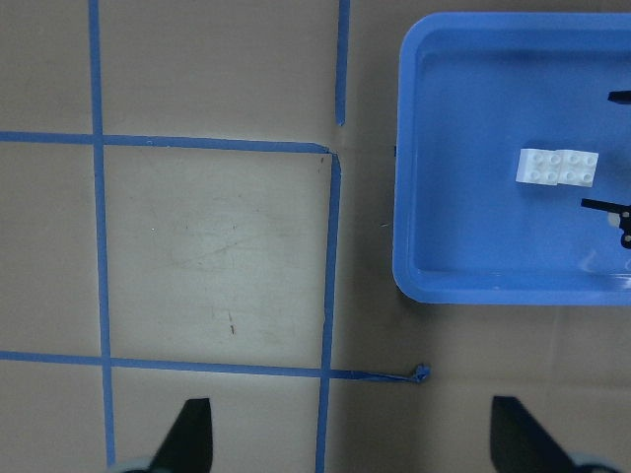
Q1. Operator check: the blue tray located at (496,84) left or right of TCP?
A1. Right, no doubt.

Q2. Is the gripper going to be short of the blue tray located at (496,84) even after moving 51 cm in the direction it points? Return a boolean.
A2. False

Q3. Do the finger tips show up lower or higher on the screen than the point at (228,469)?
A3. In the picture, the finger tips appear higher than the point at (228,469).

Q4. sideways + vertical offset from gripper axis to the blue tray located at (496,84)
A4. The gripper should go 15.6 cm to the right and 17.2 cm up.

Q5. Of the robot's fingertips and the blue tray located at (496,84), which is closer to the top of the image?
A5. The blue tray located at (496,84) is closer to the top edge than the robot's fingertips.

